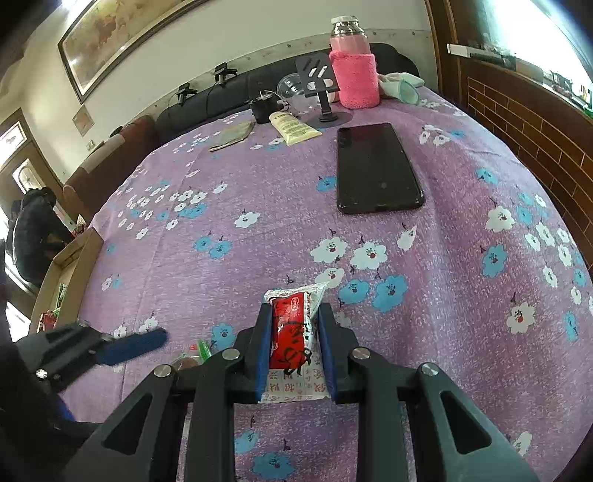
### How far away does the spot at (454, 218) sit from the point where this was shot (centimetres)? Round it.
15 centimetres

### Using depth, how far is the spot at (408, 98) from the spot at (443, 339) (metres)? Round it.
0.39 metres

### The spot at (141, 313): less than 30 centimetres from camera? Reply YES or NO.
YES

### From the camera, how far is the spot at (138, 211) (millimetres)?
337 millimetres

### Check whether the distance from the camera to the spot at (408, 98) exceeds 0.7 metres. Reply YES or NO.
NO

